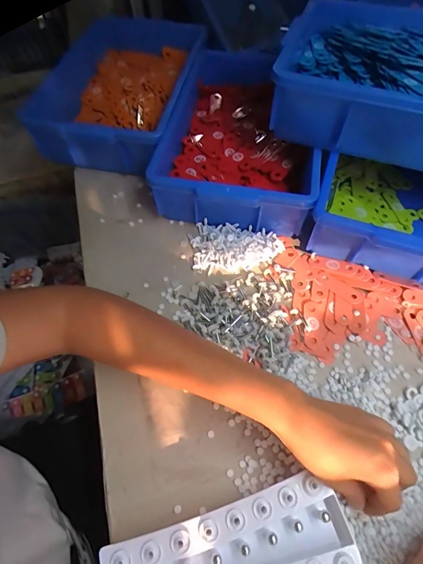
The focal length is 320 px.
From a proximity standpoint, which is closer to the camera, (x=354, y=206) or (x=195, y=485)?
(x=195, y=485)

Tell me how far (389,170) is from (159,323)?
1.695 feet

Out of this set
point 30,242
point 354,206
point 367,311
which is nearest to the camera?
point 367,311

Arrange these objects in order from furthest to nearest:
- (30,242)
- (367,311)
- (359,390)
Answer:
(30,242) → (367,311) → (359,390)

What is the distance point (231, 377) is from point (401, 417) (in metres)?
0.228

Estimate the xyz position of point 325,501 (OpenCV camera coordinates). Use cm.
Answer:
(11.3, 21.7, 32.0)

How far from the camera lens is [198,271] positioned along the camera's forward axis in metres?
0.487

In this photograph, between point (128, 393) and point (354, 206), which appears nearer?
point (128, 393)

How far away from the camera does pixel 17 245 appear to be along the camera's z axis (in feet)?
3.311

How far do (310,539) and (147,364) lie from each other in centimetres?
23.6

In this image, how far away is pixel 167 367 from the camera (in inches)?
12.21

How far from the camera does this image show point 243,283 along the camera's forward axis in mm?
477

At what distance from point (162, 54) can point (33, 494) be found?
0.799m

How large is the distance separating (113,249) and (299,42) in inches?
16.21

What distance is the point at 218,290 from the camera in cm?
46.3

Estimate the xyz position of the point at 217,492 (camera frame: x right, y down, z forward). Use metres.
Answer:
(0.007, 0.225, 0.347)

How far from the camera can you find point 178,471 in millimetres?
357

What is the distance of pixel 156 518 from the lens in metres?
0.337

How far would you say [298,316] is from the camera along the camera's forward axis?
0.447 meters

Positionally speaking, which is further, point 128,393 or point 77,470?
point 77,470

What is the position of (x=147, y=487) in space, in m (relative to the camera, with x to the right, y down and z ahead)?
(-0.068, 0.220, 0.348)

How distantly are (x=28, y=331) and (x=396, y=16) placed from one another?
0.686m

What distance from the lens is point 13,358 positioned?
30.5 centimetres
